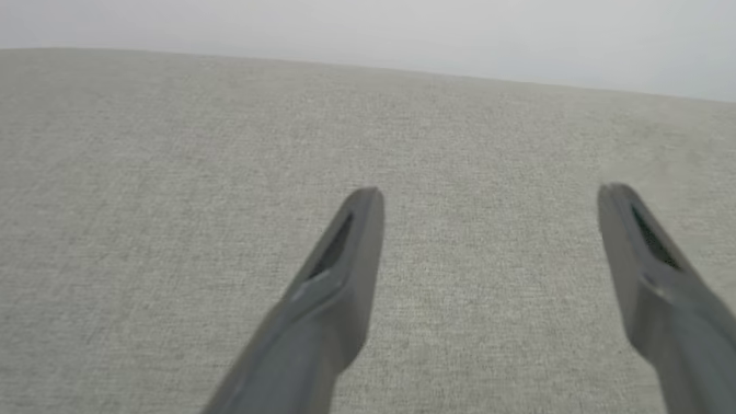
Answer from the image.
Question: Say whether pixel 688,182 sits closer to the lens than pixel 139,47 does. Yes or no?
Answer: yes

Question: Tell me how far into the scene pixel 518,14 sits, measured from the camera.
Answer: ~59.3 centimetres

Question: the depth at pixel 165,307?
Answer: ~25.9 centimetres

